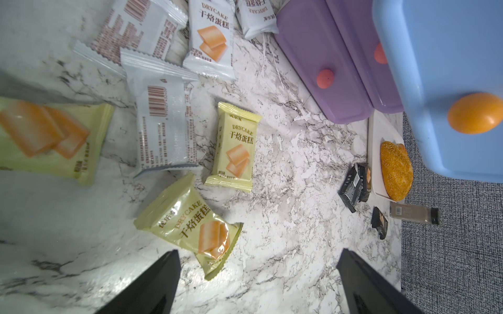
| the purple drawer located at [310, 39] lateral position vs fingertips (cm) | right: 6.8 |
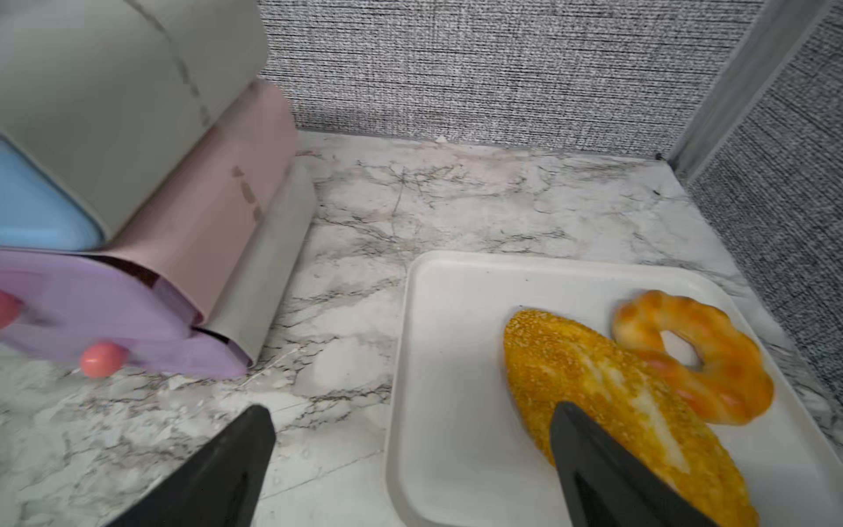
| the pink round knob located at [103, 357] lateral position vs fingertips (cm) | left: 22.4 |
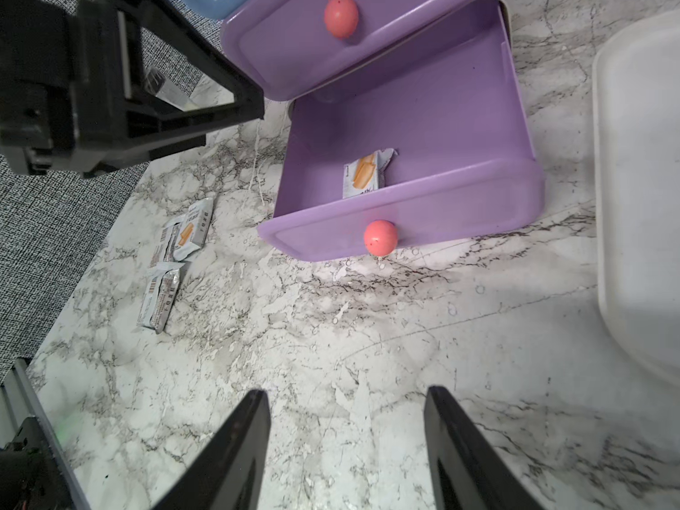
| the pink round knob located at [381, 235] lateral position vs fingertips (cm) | right: 2.3 |
